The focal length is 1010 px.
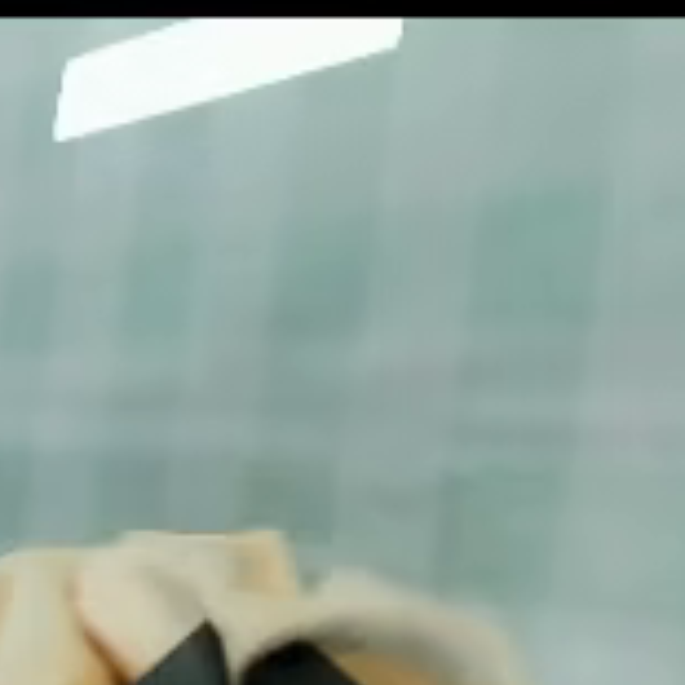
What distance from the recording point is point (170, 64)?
40.9 cm

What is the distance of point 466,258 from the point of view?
307mm

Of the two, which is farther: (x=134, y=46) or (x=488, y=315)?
(x=134, y=46)

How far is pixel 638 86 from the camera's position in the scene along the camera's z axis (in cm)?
28.9

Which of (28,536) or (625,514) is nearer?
(625,514)

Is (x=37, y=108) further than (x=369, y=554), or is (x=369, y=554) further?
(x=37, y=108)

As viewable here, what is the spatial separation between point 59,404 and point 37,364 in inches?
0.91

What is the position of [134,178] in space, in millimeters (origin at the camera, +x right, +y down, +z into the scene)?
(-80, -63, 392)

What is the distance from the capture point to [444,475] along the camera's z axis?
30.2 cm

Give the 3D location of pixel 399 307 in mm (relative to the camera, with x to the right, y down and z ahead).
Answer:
(17, -11, 317)

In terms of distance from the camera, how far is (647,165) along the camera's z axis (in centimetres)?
28.1

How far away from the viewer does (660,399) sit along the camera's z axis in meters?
0.272

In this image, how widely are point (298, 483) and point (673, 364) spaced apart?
0.121m

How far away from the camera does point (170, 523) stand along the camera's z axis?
35.6 cm

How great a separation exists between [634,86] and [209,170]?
0.487 ft

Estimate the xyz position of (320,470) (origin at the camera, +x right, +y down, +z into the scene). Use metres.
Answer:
(-0.007, 0.041, 0.326)

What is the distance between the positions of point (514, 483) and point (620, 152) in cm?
9.3

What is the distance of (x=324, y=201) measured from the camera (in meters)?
0.338

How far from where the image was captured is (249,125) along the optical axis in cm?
36.3

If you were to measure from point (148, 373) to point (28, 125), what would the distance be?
0.455 feet

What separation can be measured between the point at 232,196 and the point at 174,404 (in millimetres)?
77
